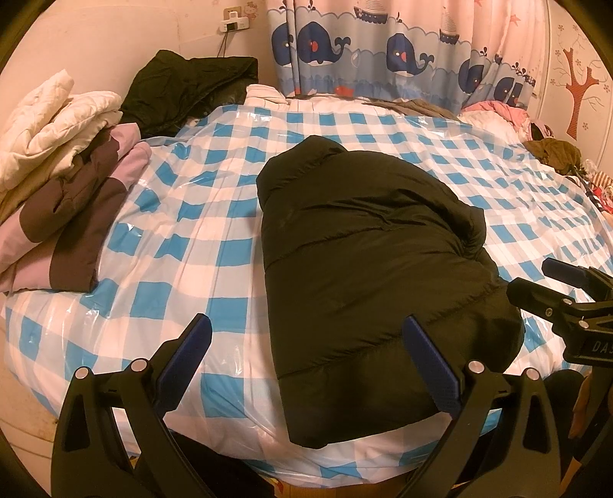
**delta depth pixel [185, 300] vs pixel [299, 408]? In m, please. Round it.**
0.13

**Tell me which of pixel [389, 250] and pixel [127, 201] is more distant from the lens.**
pixel [127, 201]

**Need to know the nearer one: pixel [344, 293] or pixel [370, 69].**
pixel [344, 293]

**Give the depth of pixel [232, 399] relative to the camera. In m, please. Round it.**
0.21

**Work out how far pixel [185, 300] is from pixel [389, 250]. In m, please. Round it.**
0.26

